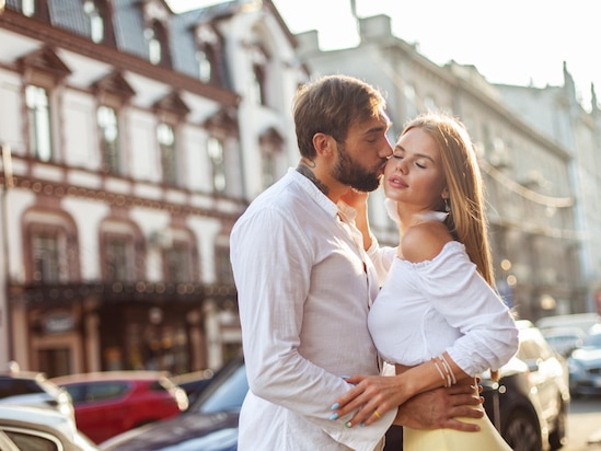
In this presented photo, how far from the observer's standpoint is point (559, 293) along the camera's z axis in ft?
242

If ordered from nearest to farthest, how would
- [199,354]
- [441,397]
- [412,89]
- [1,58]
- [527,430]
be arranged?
[441,397] < [527,430] < [1,58] < [199,354] < [412,89]

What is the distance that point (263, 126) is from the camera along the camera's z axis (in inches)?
1477

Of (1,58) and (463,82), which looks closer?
(1,58)

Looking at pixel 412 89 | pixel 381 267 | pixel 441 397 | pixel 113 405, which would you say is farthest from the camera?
pixel 412 89

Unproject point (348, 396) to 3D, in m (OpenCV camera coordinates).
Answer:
(0.15, 0.55, 3.26)

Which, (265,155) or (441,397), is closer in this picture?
(441,397)

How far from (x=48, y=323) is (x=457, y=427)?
23.9 meters

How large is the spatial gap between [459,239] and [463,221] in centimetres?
8

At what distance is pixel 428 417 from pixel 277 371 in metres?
0.56

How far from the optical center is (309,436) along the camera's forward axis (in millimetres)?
3340

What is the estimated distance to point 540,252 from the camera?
70.0 metres

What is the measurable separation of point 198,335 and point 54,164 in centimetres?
826

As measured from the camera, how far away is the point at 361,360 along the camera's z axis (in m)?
3.45

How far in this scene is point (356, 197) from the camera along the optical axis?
13.3ft

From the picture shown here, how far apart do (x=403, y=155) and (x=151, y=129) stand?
28.3 meters

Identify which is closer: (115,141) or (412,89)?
(115,141)

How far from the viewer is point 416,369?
11.1ft

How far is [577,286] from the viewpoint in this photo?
7961cm

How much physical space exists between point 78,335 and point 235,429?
20.4 m

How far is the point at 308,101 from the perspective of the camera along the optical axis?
139 inches

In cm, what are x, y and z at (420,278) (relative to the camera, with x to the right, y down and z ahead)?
(41, 18, 345)

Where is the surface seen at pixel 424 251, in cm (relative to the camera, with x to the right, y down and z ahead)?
(43, 9, 351)
